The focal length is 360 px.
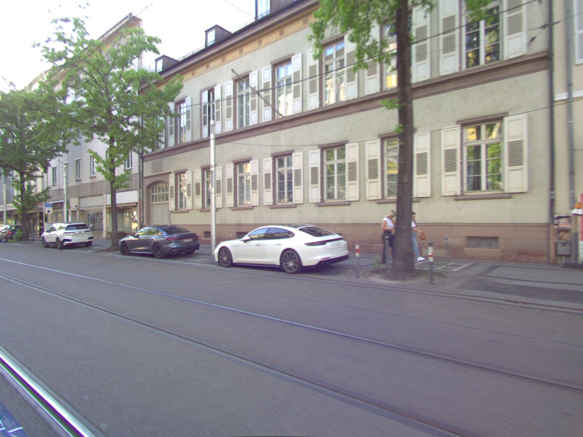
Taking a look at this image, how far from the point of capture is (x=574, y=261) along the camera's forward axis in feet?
35.4

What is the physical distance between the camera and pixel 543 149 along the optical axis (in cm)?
1126

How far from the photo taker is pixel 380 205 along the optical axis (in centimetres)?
1455

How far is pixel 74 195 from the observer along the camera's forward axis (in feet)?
112

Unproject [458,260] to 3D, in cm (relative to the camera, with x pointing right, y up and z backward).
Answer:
(550, -136, -1228)

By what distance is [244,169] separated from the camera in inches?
773

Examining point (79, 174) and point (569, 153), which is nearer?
point (569, 153)

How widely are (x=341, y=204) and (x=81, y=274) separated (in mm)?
10039

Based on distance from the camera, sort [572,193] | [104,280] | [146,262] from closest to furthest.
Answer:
[104,280], [572,193], [146,262]

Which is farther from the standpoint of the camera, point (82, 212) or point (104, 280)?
point (82, 212)

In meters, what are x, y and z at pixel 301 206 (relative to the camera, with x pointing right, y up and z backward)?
(0.46, 0.55, -16.92)

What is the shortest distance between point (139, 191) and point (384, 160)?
739 inches

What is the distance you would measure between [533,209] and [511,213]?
1.95ft

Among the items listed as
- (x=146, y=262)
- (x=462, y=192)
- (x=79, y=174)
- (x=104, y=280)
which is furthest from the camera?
(x=79, y=174)

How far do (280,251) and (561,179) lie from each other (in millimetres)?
8471

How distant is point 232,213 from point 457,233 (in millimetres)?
11551

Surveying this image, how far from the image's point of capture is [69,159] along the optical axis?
34797 mm

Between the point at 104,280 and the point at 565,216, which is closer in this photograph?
the point at 104,280

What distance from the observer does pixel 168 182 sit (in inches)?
936

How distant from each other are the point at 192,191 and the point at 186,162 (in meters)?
1.98

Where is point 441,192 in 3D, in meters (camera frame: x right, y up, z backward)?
(5.27, 0.91, -13.12)

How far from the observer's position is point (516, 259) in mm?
11602

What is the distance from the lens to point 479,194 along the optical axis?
12.3m
